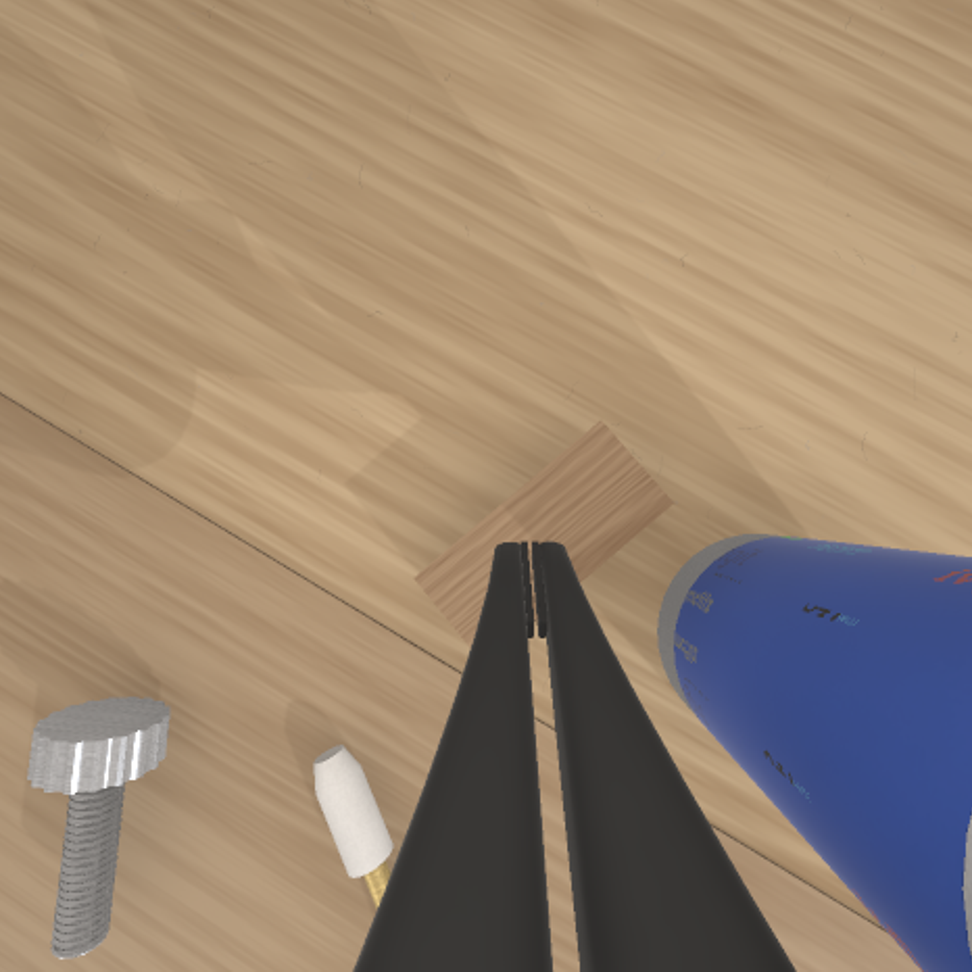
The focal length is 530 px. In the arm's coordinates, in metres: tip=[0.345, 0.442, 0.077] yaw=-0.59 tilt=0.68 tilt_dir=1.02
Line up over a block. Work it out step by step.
Block: at (551, 507)
Going straight down, the gripper lands at: (526, 543)
Offset right in the image: about 0.006 m
Offset up in the image: about 0.009 m
Image right, in the arm's axes = (cos(yaw), sin(yaw)) = (cos(-0.59), sin(-0.59)) = (0.831, -0.556)
Image up, in the arm's axes = (-sin(yaw), cos(yaw)) = (0.556, 0.831)
Move = offset right * image right + offset up * image up = 0.006 * (0.831, -0.556) + 0.009 * (0.556, 0.831) = (0.010, 0.004) m
New position = tip + move = (0.345, 0.442) + (0.010, 0.004) = (0.355, 0.446) m
Distance to move = sqrt(0.010^2 + 0.004^2) = 0.011 m
Lined up before moving (within 0.02 m)? 0.011 < 0.02, so yes
